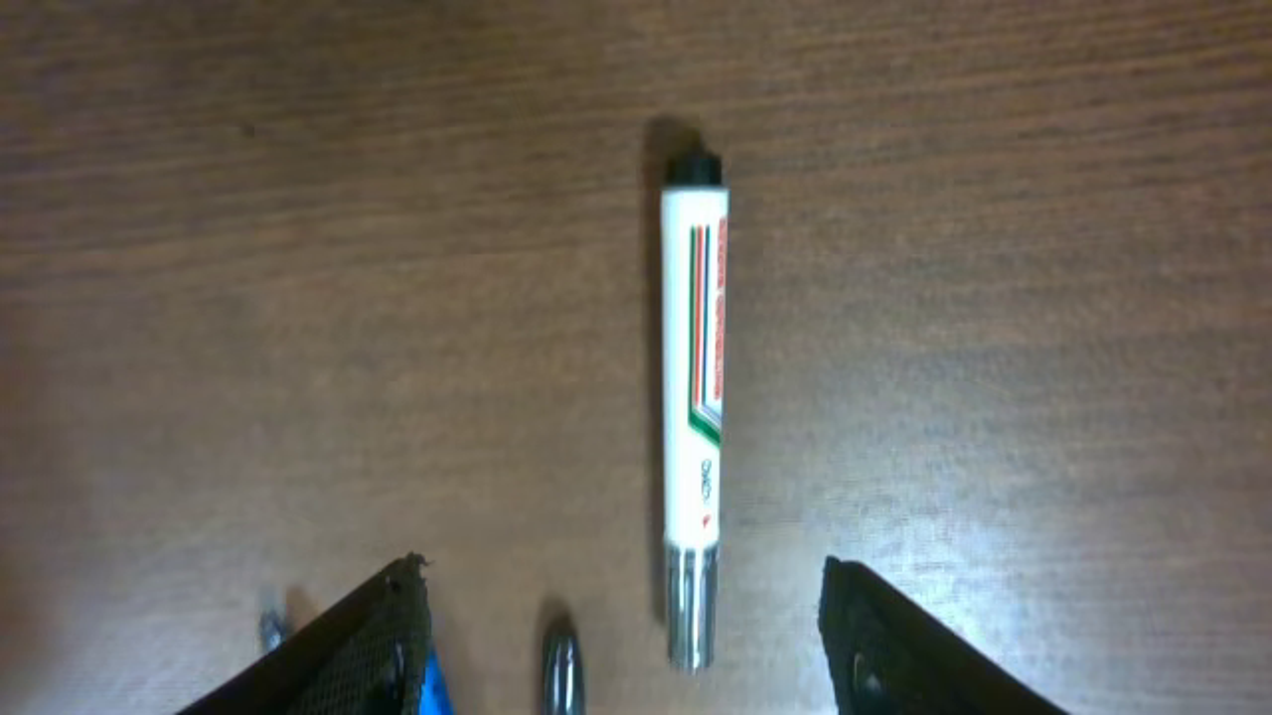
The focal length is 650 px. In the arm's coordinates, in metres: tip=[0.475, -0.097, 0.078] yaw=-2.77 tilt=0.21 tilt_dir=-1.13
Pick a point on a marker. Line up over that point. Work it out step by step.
Marker: at (692, 398)
Going straight down, the gripper lands at: (636, 413)
Error right in the image ≈ 0.014 m
Error up in the image ≈ 0.009 m
Image right, in the arm's axes = (cos(yaw), sin(yaw)) = (cos(-2.77), sin(-2.77)) = (-0.932, -0.363)
Image up, in the arm's axes = (-sin(yaw), cos(yaw)) = (0.363, -0.932)
Move = error right × image right + error up × image up = 0.014 × (-0.932, -0.363) + 0.009 × (0.363, -0.932) = (-0.010, -0.013) m
Target = tip + move = (0.475, -0.097) + (-0.010, -0.013) = (0.465, -0.110) m
Length of the move = √((-0.010)² + (-0.013)²) = 0.016 m
Already lined up (within 0.02 m)? 0.016 < 0.02, so yes
